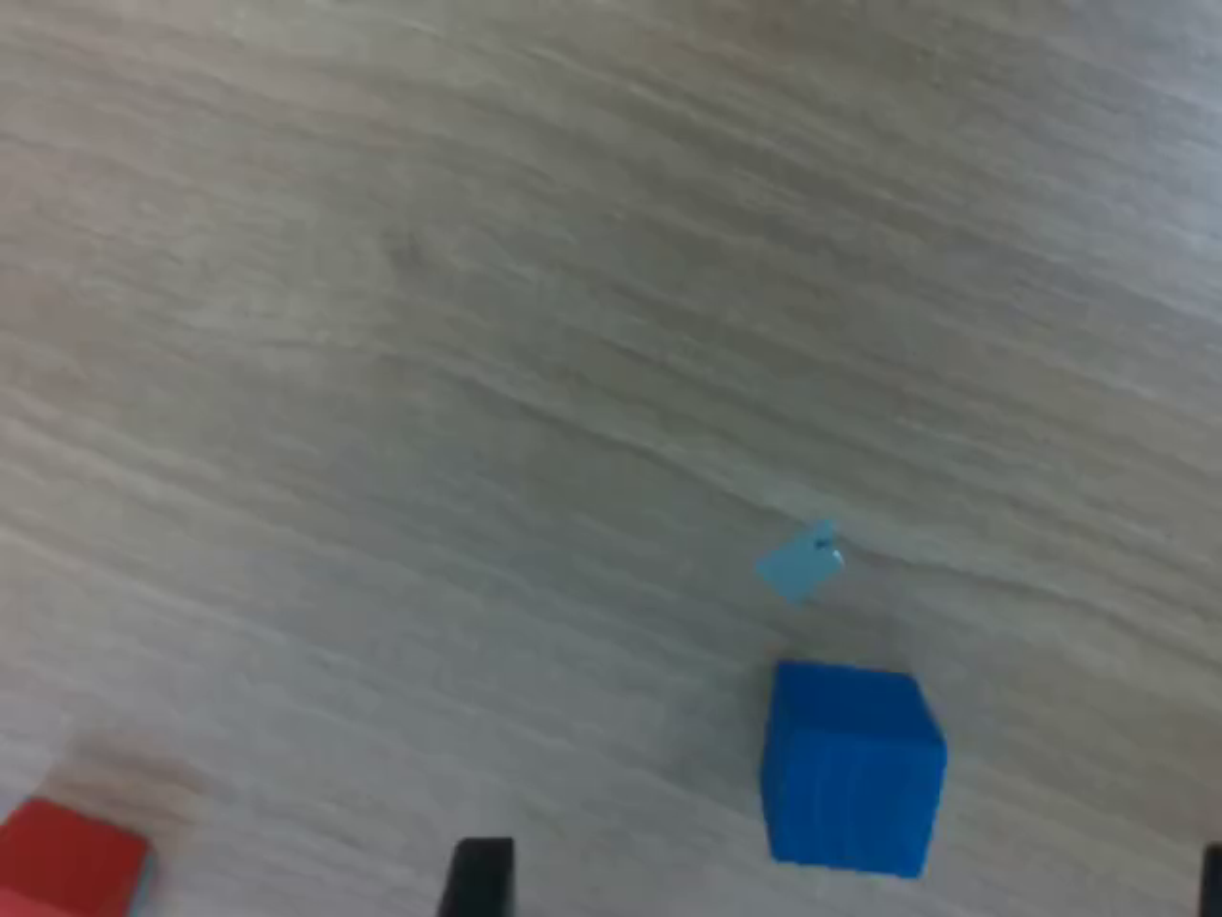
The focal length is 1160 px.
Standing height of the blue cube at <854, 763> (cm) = 2.6
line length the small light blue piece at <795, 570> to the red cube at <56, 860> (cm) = 14.7
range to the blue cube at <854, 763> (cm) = 19.2
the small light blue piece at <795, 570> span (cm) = 1.3
